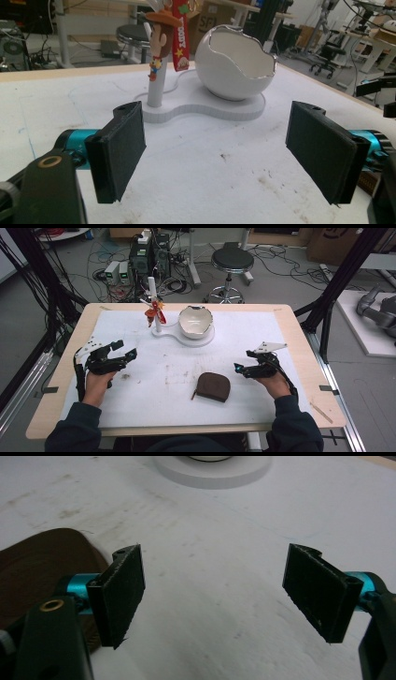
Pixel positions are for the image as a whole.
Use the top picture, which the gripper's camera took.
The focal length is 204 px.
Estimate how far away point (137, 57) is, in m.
2.02
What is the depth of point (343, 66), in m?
3.47
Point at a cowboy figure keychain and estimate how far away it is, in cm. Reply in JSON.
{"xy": [161, 32], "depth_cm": 19.7}
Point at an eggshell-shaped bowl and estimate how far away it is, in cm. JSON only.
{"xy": [234, 66], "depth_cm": 28.5}
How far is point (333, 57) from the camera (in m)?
3.17
